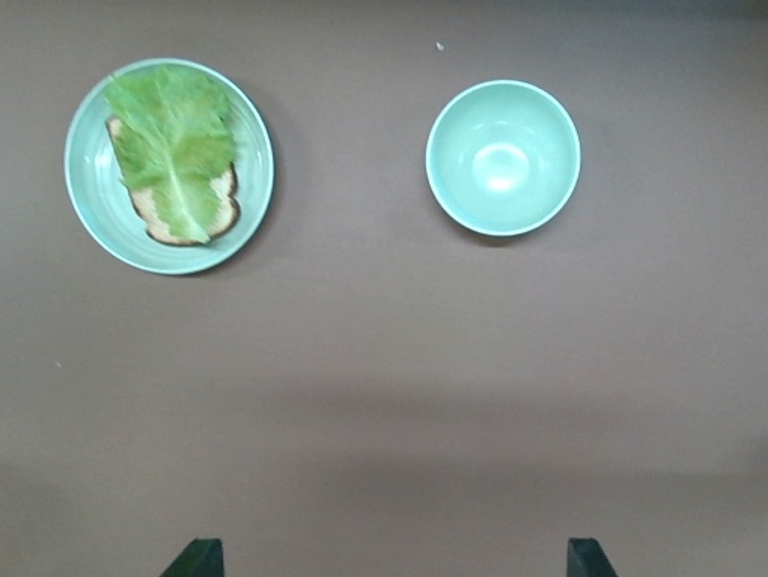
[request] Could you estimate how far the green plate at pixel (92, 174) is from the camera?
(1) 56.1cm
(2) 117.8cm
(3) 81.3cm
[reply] (1) 56.1cm
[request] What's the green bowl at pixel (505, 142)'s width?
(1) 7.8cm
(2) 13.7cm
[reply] (2) 13.7cm
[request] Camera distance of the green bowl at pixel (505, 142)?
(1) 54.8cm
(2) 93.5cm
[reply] (1) 54.8cm
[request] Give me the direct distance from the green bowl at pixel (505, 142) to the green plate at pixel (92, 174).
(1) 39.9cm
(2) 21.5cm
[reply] (1) 39.9cm
